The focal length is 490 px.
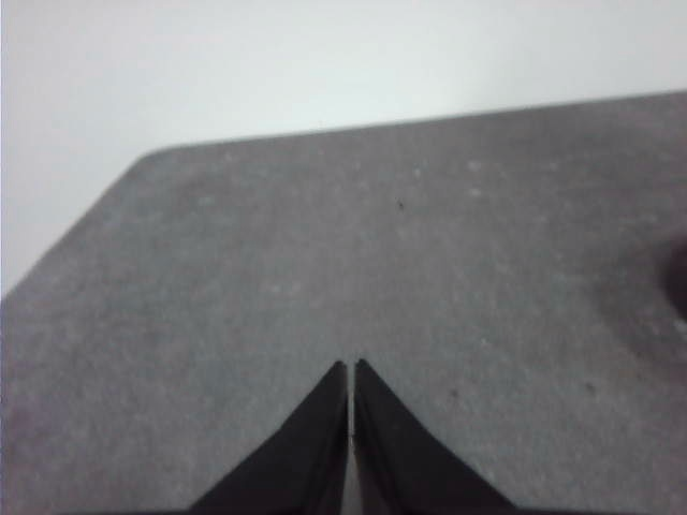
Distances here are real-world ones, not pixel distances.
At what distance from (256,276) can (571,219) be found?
0.273 m

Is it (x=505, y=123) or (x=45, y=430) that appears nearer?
(x=45, y=430)

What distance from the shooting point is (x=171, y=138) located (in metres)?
0.709

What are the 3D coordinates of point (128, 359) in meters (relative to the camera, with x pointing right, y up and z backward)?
(-0.147, -0.067, -0.323)

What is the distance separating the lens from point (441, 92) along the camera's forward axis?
68.8 cm

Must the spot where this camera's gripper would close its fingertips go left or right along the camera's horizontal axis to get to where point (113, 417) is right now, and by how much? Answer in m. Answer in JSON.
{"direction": "left", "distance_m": 0.138}

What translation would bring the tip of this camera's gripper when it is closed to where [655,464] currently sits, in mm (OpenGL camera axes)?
(140, -66, -104)

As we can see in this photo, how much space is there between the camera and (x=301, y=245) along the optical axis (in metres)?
0.431

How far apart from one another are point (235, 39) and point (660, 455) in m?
0.640

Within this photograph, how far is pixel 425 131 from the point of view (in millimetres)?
661

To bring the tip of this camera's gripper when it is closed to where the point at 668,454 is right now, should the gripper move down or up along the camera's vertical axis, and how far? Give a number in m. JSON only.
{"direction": "down", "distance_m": 0.063}

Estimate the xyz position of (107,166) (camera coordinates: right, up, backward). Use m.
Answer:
(-0.362, 0.136, -0.727)

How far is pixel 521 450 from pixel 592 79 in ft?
2.028

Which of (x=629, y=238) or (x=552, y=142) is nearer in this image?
(x=629, y=238)

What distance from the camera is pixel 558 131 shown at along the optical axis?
0.610m

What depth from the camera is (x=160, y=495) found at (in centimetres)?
23.7

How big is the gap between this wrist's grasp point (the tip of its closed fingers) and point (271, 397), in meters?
0.175

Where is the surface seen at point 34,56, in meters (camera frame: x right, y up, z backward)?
(-0.421, 0.269, -0.648)

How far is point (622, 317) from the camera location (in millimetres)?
314

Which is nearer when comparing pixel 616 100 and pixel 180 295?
pixel 180 295

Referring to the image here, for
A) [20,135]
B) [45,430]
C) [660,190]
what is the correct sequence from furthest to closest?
[20,135] → [660,190] → [45,430]

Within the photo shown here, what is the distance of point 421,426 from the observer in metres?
0.089

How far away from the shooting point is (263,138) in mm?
704

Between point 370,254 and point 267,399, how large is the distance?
16.3 centimetres

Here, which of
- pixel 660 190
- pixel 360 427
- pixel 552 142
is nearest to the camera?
pixel 360 427

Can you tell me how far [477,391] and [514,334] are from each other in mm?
56

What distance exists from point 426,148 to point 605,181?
0.209 m
